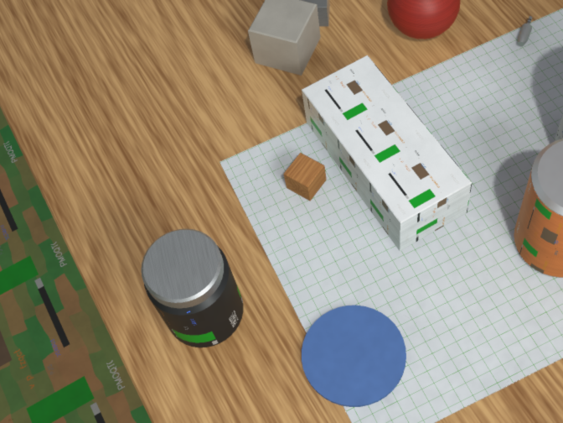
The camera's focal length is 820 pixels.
> Distance, the coaster at (x=353, y=356) to the block at (x=305, y=176)?
16.8 centimetres.
> Using depth, how far is pixel (x=327, y=375) from pixel (x=312, y=227)?
14.0 centimetres.
> I need to know: is pixel (x=224, y=286) nearer the camera than the plug at (x=524, y=33) is? Return a boolean.
True
> Find the distance between pixel (x=312, y=227) and the camera.
74.9 centimetres.
> Q: distance between pixel (x=264, y=321) and the plug at (x=524, y=33)?
38.6 centimetres.
